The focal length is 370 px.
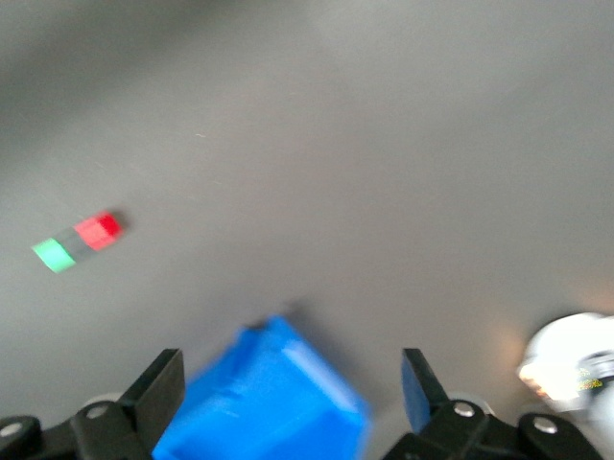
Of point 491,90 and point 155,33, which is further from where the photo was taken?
point 491,90

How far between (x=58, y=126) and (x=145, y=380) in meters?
0.51

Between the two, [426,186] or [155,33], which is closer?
[155,33]

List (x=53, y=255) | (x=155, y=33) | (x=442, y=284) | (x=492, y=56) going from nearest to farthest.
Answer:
(x=155, y=33) < (x=492, y=56) < (x=53, y=255) < (x=442, y=284)

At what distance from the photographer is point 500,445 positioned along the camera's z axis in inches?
3.79

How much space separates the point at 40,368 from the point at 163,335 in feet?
0.70

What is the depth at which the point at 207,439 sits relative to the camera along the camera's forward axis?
67.8 cm

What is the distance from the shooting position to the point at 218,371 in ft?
1.88

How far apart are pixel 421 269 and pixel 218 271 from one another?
1.091ft

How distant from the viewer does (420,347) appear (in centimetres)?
67.1

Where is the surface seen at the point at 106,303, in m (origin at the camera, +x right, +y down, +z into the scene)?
(-0.322, 0.114, 0.585)

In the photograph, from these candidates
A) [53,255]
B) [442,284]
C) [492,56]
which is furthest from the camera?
[442,284]

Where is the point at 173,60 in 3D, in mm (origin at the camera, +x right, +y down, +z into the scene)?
(-178, -224, 482)

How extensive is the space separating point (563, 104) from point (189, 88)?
544mm

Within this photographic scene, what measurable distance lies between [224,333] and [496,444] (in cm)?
57.2

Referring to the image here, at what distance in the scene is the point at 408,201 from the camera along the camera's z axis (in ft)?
1.89

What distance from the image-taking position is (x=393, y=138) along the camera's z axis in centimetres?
54.3

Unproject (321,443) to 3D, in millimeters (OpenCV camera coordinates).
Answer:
(22, 370, 643)

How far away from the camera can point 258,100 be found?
19.99 inches

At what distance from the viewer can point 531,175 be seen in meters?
0.58

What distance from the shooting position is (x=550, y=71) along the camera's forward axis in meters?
0.53

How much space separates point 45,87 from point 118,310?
0.34 metres

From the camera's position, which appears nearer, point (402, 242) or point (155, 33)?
point (155, 33)
